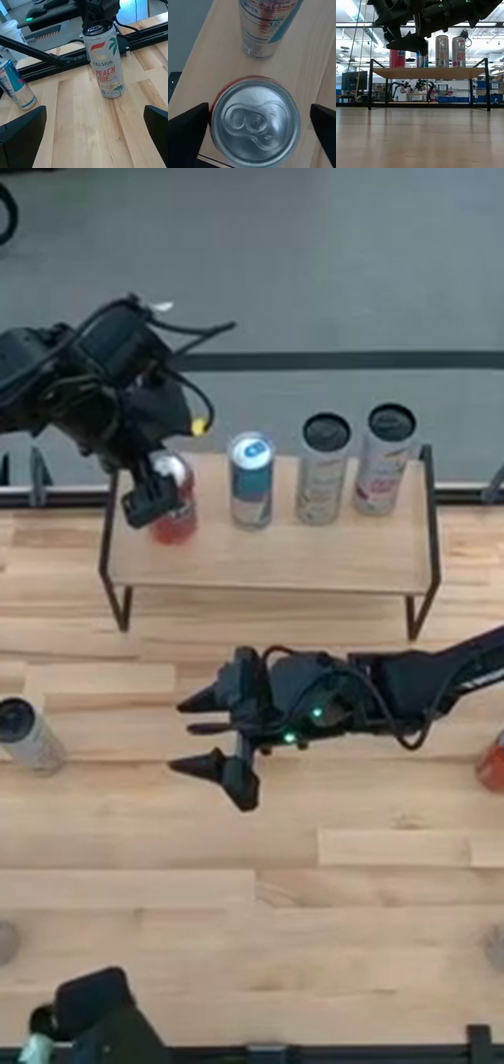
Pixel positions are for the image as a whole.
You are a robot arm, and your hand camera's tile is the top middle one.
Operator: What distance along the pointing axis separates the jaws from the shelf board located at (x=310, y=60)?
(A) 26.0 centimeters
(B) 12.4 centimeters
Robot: (B) 12.4 centimeters
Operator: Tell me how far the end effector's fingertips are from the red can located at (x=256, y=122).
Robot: 1.1 centimeters.
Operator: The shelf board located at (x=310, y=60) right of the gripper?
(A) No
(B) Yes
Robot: (B) Yes
